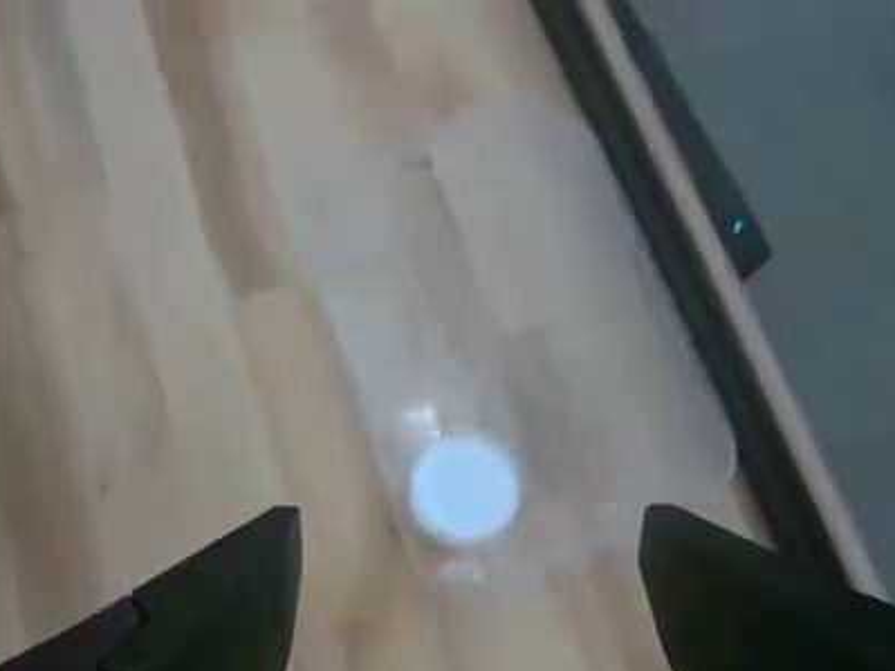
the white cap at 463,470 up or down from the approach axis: down
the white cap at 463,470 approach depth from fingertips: 17.8 centimeters
